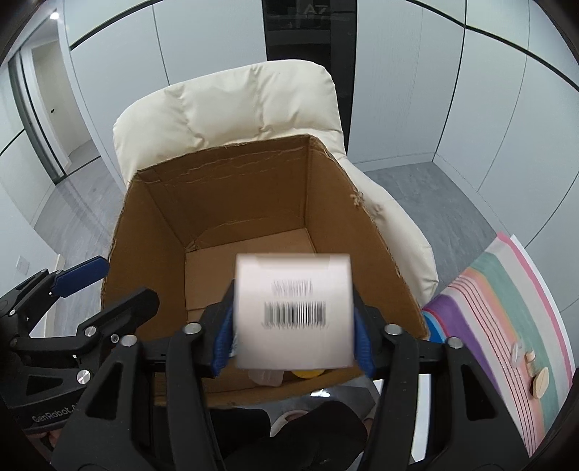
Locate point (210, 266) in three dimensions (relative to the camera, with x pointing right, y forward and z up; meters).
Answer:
(-0.158, 0.416, -0.075)

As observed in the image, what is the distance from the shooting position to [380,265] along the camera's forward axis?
0.648ft

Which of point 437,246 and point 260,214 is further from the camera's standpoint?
point 437,246

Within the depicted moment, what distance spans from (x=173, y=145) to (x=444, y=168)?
5.194 feet

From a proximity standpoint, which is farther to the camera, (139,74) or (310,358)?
(139,74)

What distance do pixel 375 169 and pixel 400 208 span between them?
1.035 meters

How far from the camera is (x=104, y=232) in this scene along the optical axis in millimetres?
1127

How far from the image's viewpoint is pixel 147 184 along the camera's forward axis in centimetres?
29.1

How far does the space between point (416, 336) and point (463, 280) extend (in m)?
0.303

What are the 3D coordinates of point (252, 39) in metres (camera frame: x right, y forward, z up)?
(-0.137, 0.578, 0.677)

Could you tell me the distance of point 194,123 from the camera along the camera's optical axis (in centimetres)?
41.3

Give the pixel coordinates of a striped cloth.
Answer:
(507,308)

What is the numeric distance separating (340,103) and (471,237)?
38.62 inches

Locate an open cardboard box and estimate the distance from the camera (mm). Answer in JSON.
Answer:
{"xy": [235, 192], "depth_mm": 365}

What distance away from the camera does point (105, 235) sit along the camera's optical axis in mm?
1110

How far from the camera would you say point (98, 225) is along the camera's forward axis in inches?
46.19

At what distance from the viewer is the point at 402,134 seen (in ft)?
3.603

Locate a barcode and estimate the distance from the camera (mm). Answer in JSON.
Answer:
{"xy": [293, 308], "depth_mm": 83}

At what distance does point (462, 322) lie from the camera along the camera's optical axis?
0.909 ft

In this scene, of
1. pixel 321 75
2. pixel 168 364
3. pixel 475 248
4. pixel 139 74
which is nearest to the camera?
pixel 168 364

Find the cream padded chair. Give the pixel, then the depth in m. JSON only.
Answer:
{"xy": [235, 108], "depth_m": 0.425}
